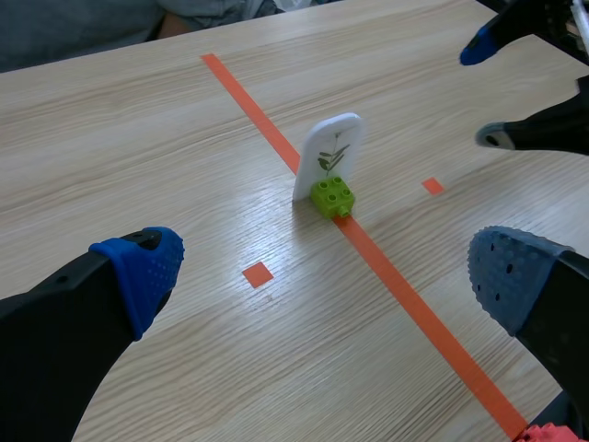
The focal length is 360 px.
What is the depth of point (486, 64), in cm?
51.8
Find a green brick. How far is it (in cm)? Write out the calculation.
Position in the image: (332, 197)
Endpoints: (321, 180), (345, 215)
Size in the image = sqrt((345 - 321)**2 + (215 - 180)**2) = 42 px
Actual size ~ 4.0 cm
Distance from the camera = focal length * actual size / size in the image = 360 * 4.0 / 42 = 34.3 cm
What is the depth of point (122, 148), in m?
0.376
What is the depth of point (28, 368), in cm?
6.4
